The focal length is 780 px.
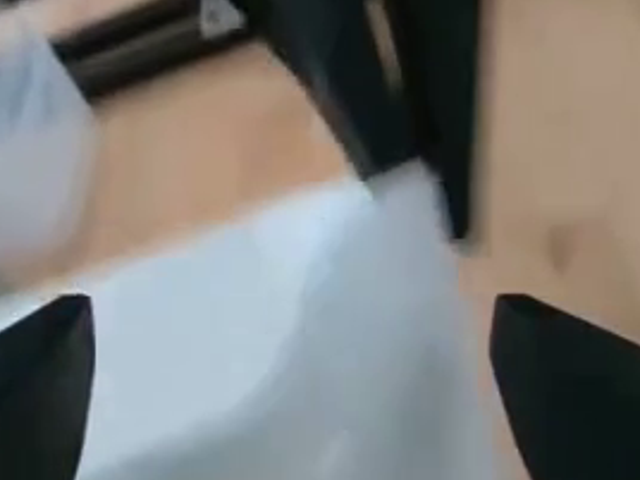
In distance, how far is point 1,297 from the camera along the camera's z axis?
40.2cm

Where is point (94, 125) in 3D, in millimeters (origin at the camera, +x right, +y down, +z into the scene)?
(-162, -82, 537)

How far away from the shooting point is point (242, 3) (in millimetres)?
139

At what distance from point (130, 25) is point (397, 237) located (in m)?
0.495

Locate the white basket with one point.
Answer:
[278,385]

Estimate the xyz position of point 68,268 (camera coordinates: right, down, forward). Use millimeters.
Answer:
(-166, 19, 494)

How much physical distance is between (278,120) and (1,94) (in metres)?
0.175

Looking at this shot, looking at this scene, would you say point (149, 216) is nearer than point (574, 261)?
No

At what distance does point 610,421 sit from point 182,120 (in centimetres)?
47.2

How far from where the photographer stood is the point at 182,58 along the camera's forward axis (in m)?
0.552

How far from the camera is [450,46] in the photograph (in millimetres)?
136

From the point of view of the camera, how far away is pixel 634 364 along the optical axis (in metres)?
0.086

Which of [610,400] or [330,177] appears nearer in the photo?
[610,400]

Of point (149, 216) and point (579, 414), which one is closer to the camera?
point (579, 414)

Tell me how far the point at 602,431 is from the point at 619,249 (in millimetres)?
286

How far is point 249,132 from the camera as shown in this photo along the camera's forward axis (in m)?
0.494

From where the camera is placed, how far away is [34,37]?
478 millimetres

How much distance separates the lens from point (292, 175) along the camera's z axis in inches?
18.06
